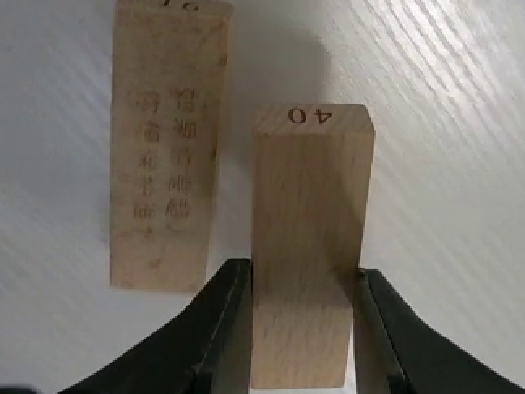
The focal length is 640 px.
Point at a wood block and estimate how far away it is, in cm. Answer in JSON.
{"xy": [311, 166], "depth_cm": 13.0}
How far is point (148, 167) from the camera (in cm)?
15.0
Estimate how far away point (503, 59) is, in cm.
15.8
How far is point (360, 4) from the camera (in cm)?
14.8
